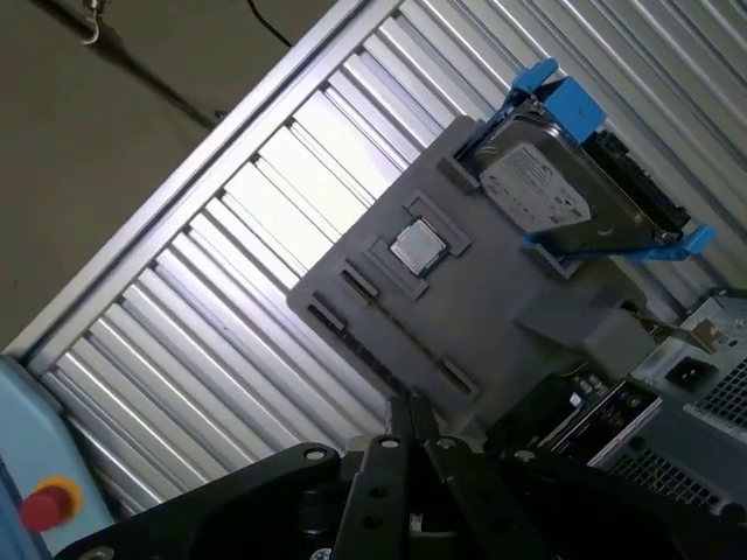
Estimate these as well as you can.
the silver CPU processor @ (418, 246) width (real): 3.4 centimeters
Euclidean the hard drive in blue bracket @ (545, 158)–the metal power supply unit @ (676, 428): 19.9 centimeters
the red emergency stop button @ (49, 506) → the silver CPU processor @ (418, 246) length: 32.9 centimeters
